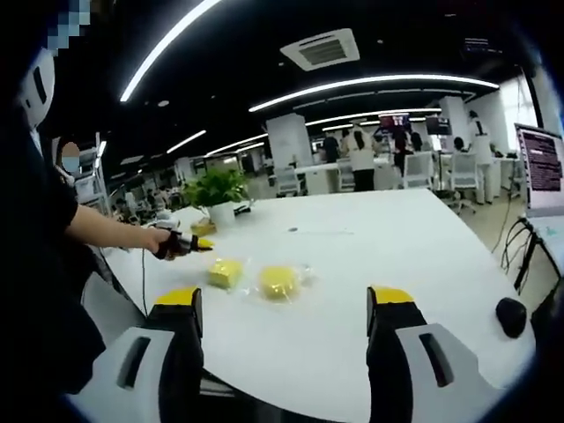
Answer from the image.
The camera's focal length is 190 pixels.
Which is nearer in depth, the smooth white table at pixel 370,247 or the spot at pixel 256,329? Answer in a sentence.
The spot at pixel 256,329 sits closer.
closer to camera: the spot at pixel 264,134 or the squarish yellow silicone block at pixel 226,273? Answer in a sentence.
The squarish yellow silicone block at pixel 226,273 is nearer the lens.
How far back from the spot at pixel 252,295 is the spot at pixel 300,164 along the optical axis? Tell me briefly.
Something like 4988 millimeters.
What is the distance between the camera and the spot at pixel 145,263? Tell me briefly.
About 654 millimeters.
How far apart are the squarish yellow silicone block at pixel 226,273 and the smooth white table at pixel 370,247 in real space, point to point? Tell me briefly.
About 407 millimeters apart.
